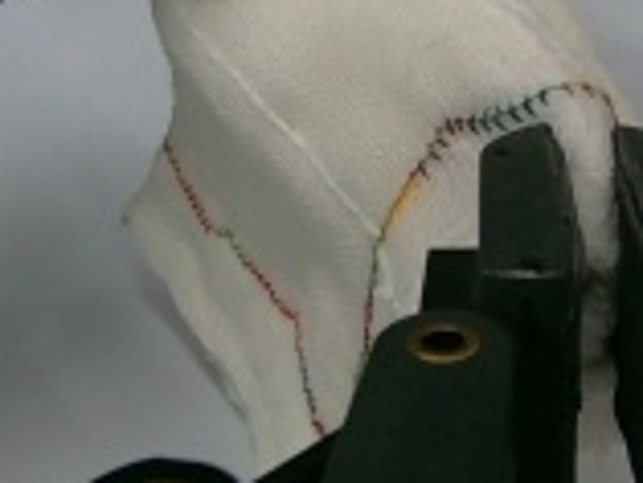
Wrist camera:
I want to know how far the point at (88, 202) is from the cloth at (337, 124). Straight line: 19.5 centimetres.
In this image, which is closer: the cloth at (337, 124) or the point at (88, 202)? It looks like the cloth at (337, 124) is nearer.
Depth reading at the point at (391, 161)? 13.1 centimetres, roughly.
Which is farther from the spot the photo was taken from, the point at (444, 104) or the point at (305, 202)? The point at (305, 202) is farther.
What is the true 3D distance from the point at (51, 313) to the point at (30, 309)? Approximately 0.9 centimetres.
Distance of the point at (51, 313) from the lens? The point at (51, 313) sits about 29.5 centimetres away.
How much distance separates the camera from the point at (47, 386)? The depth is 27.6 centimetres.
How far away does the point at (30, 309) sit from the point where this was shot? I'd estimate 30.1 centimetres.
